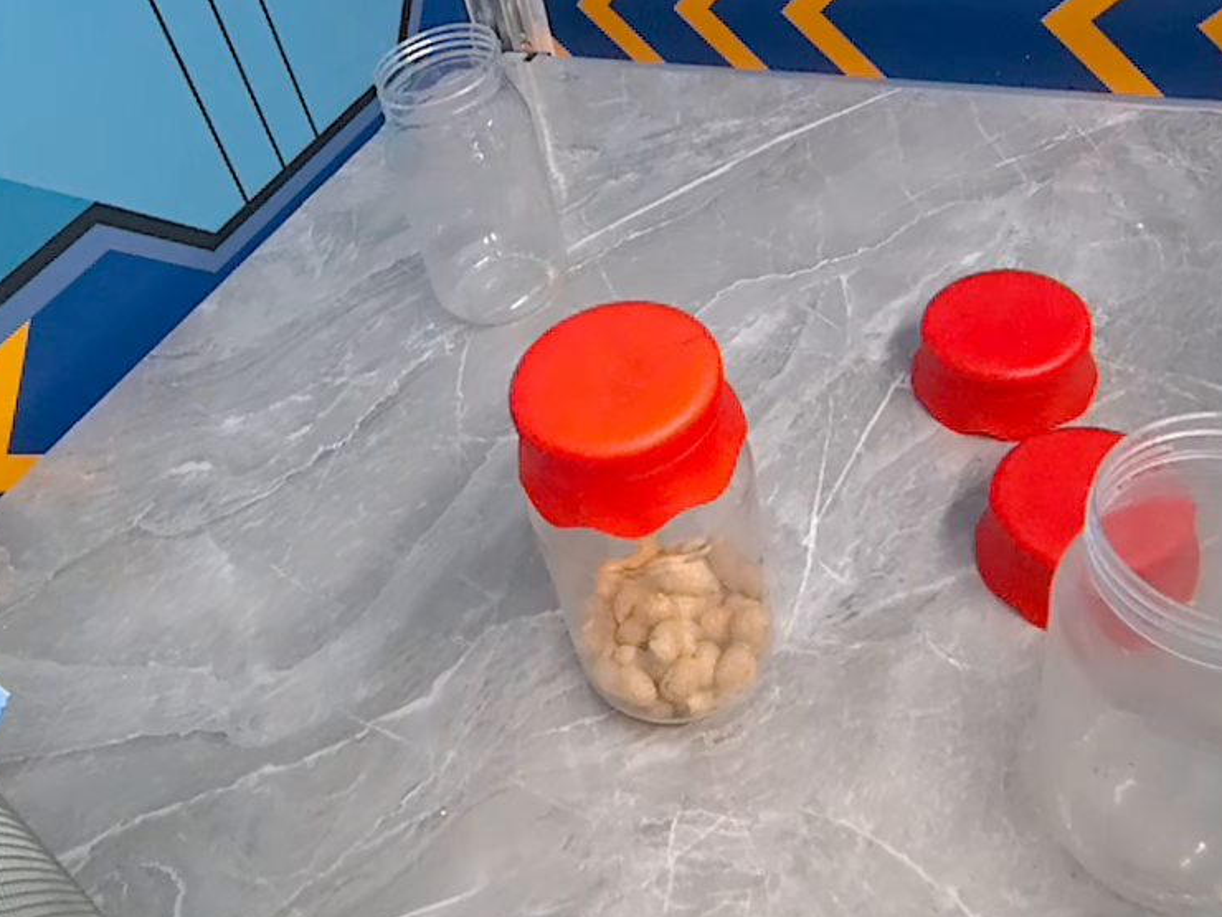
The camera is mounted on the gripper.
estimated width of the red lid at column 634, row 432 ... 0.062 meters
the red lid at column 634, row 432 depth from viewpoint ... 0.313 meters
